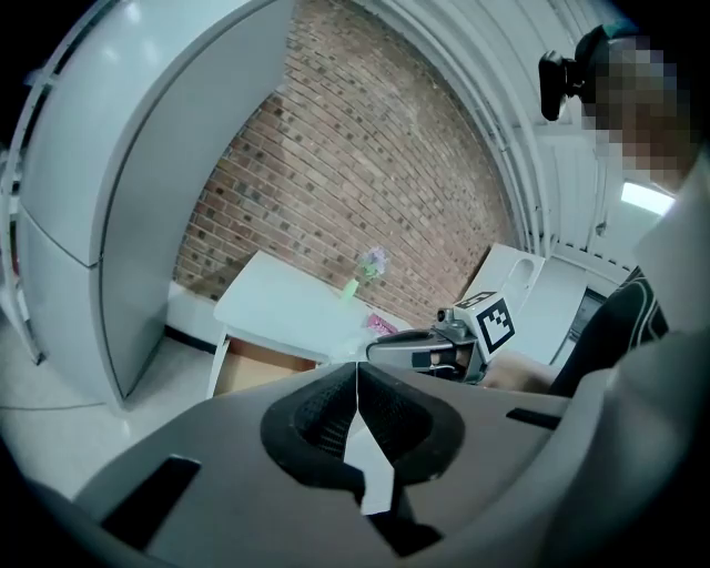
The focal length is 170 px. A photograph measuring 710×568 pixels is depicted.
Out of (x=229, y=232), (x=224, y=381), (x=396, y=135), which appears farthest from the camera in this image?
(x=396, y=135)

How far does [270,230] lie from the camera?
2.675 feet

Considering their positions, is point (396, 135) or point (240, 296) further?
point (396, 135)

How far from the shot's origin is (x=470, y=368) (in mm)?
172

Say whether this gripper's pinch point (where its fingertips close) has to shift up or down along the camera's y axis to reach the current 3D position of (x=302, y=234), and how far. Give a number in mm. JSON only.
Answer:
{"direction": "up", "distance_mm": 325}

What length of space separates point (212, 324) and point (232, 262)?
40.9 centimetres

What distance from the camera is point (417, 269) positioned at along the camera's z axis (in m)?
1.320

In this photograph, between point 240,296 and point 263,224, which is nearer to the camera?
point 240,296

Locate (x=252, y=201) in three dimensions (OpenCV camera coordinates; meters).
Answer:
(-0.535, -0.418, 0.724)

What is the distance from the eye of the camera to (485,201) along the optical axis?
4.443 feet

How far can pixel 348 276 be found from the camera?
1109 millimetres

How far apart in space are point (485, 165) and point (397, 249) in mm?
1318

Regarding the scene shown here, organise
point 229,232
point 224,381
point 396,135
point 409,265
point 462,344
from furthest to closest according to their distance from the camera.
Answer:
1. point 409,265
2. point 396,135
3. point 229,232
4. point 224,381
5. point 462,344

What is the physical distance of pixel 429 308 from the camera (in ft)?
5.210

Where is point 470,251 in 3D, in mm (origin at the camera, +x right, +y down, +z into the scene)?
(1178, -329, 1524)

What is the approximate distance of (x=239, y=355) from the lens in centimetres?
46.7

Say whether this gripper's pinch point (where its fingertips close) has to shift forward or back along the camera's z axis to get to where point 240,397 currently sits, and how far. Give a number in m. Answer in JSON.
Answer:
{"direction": "back", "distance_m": 0.056}

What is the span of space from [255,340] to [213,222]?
0.716 metres

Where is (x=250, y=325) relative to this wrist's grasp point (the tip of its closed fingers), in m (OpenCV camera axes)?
(-0.251, 0.044, 0.227)

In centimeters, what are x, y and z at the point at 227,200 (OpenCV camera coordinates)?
(-65.2, -41.9, 67.1)

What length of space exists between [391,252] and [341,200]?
49.5 cm

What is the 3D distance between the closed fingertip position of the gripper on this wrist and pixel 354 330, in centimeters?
58.8

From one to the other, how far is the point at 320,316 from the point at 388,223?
0.779 m

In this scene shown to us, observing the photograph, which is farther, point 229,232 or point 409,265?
point 409,265

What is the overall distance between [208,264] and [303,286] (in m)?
0.576

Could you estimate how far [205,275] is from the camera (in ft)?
2.463

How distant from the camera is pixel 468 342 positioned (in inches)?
6.87
